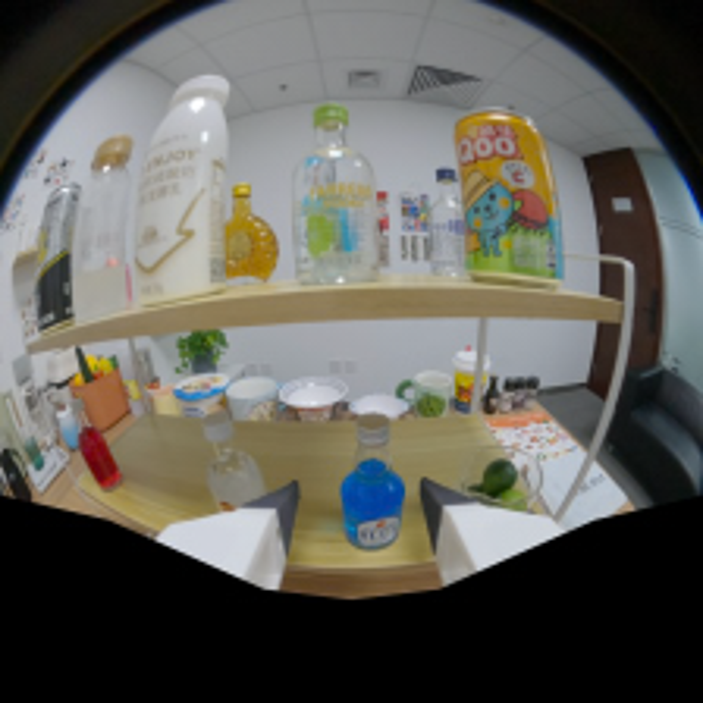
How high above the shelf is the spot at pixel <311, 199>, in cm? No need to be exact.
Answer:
Measured up from the shelf, the spot at pixel <311, 199> is at 21 cm.
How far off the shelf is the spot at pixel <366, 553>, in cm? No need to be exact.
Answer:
Relative to the shelf, the height of the spot at pixel <366, 553> is 0 cm.
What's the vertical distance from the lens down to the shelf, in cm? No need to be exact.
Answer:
The lens's height over the shelf is 18 cm.
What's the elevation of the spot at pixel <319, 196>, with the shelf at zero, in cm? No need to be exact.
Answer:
Measured up from the shelf, the spot at pixel <319, 196> is at 21 cm.
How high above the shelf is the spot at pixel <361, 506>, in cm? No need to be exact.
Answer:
Measured up from the shelf, the spot at pixel <361, 506> is at 5 cm.
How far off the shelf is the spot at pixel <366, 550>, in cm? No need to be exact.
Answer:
Relative to the shelf, the height of the spot at pixel <366, 550> is 0 cm.
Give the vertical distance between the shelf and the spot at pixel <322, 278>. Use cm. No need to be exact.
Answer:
Relative to the shelf, the height of the spot at pixel <322, 278> is 17 cm.
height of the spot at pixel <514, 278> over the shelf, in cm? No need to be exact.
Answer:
Relative to the shelf, the height of the spot at pixel <514, 278> is 17 cm.
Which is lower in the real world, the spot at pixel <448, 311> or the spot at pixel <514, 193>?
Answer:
Of the spot at pixel <448, 311> and the spot at pixel <514, 193>, the spot at pixel <448, 311> is lower.
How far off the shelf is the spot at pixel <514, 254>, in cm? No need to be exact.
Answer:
Measured up from the shelf, the spot at pixel <514, 254> is at 19 cm.
